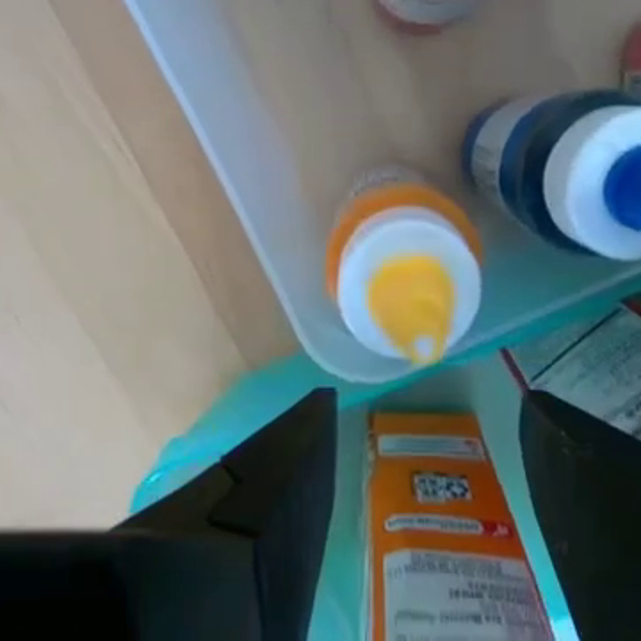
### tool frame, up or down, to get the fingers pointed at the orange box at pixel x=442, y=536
down

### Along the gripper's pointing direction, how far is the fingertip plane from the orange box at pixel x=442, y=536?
0.020 metres

